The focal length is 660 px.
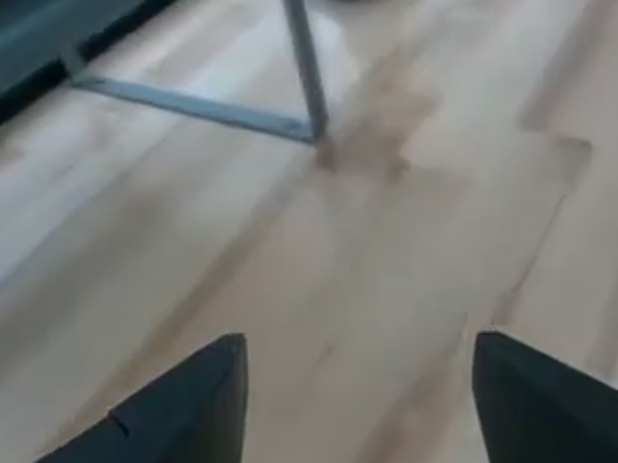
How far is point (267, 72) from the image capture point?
0.444 m

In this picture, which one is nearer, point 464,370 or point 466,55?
point 464,370

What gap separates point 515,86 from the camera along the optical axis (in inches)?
14.95

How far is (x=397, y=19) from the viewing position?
1.533 feet

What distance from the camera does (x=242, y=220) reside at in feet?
1.090

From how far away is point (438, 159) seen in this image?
0.342 metres

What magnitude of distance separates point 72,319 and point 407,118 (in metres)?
0.208

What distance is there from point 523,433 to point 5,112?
1.482 feet

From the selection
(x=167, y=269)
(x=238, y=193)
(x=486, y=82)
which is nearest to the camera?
(x=167, y=269)

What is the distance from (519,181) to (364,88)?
12.9 centimetres

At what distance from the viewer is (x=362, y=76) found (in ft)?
1.371

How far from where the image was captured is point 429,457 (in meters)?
0.221

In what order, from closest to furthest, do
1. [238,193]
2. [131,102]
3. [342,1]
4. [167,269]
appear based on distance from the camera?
[167,269], [238,193], [131,102], [342,1]

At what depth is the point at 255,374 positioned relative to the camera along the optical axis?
259 mm

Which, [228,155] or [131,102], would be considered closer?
[228,155]

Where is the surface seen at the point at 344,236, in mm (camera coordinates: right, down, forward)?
(17, 2, 310)

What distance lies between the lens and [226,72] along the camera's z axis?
1.489ft

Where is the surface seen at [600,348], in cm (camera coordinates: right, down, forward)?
(10.7, 4.3, 24.1)

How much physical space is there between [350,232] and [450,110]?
0.109m

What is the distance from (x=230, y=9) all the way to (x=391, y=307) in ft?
1.134

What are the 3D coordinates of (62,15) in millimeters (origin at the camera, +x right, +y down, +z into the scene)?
(-82, -72, 217)

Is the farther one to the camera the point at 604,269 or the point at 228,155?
the point at 228,155

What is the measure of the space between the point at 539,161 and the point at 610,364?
0.123 meters
